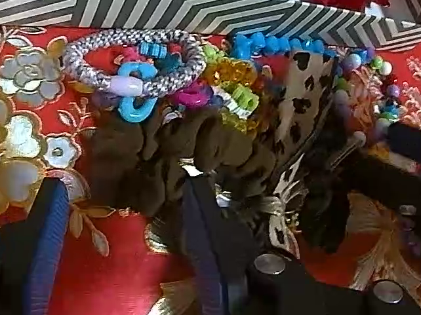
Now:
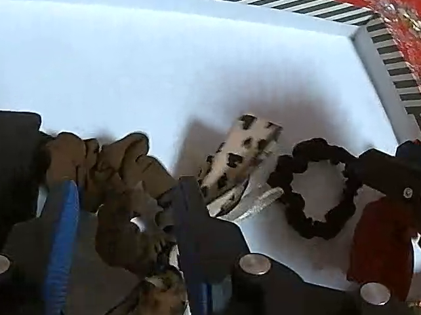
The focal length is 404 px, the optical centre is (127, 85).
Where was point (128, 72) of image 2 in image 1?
out of view
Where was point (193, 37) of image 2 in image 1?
out of view
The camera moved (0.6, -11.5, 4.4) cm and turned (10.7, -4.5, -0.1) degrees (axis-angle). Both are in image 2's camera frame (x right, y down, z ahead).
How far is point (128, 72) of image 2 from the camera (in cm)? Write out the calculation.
In image 1: out of view, so can't triangulate
Estimated depth ≈ 24.2 cm
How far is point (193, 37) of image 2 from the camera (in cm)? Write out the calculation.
In image 1: out of view, so can't triangulate
Estimated depth ≈ 27.1 cm
